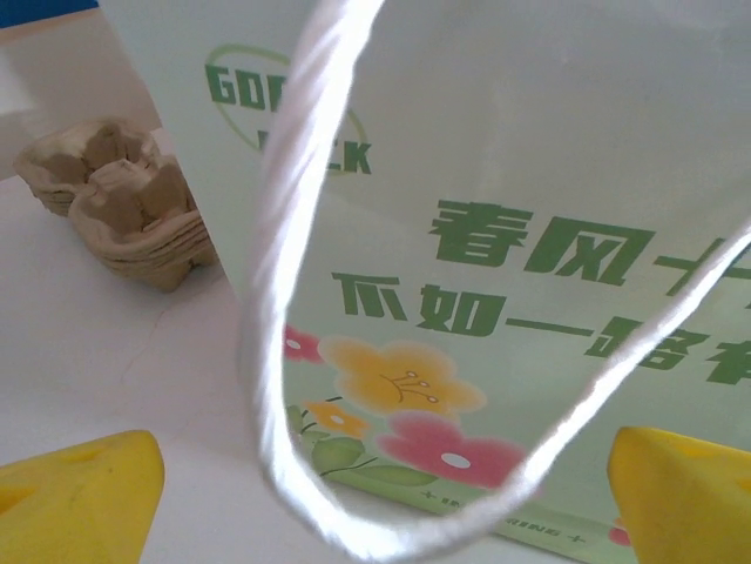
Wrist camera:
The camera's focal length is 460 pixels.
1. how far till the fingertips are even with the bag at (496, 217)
24 mm
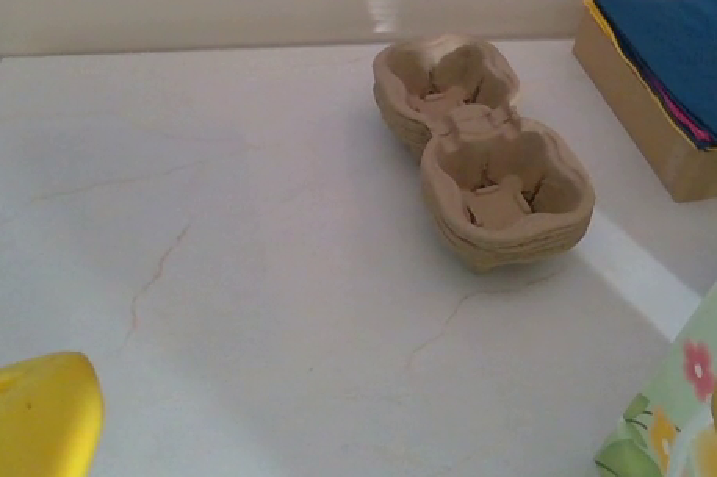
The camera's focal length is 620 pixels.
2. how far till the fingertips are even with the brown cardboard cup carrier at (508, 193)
323 mm
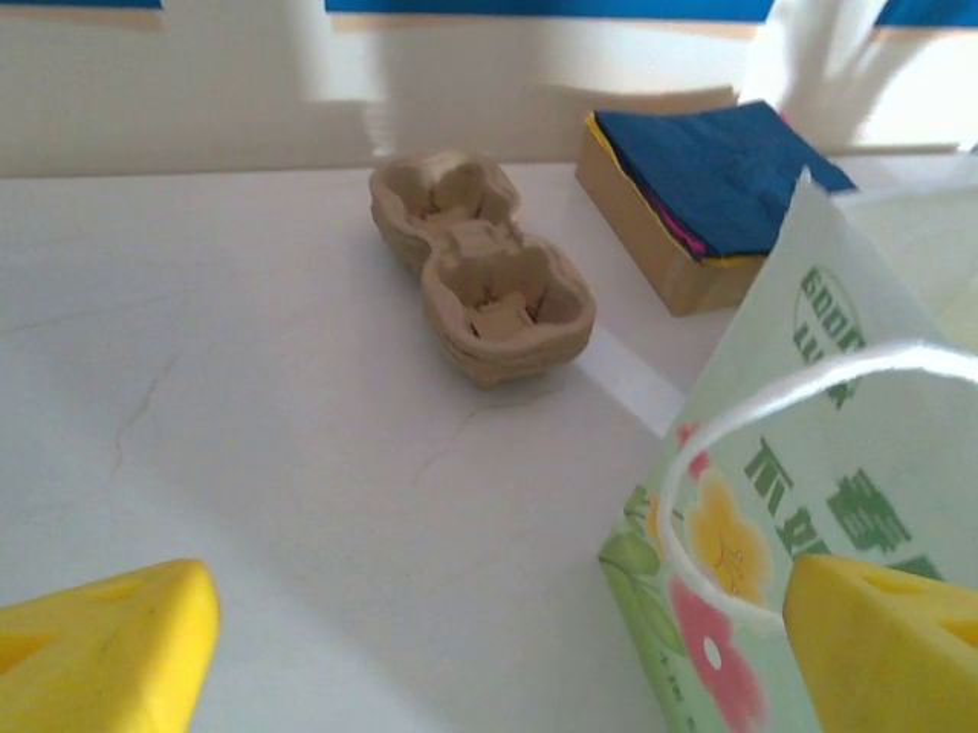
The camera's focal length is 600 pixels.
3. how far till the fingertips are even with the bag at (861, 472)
56 mm
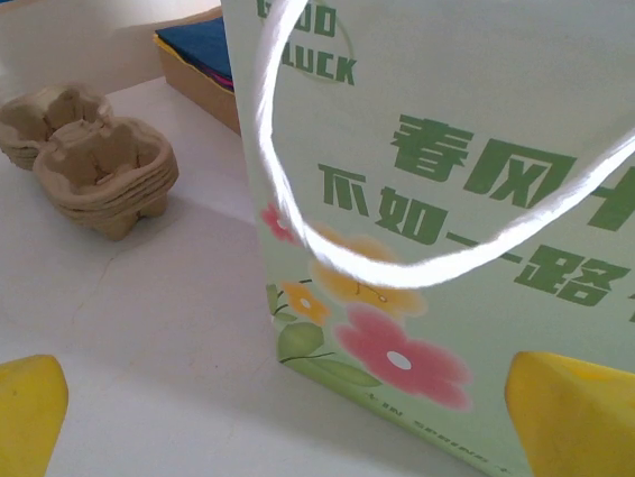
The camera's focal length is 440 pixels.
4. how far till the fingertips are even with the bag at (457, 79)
35 mm
